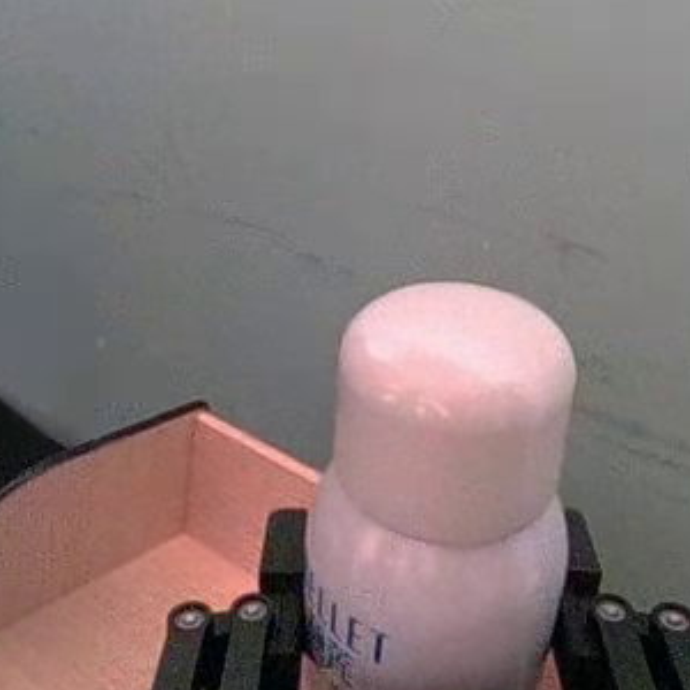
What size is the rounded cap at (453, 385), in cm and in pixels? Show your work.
Actual span ≈ 3.6 cm
Opposite edges: (430, 541), (469, 287)
Apparent span = √((469 - 430)² + (541 - 287)²) = 257 px
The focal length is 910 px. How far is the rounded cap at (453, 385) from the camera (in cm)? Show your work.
Distance = focal length × actual span / apparent span = 910 × 3.6 / 257 = 12.7 cm
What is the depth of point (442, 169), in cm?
36.2
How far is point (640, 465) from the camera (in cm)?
33.2
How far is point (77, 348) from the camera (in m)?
0.543
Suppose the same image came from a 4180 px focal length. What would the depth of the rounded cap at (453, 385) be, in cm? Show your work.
Distance = focal length × actual span / apparent span = 4180 × 3.6 / 257 = 58.6 cm
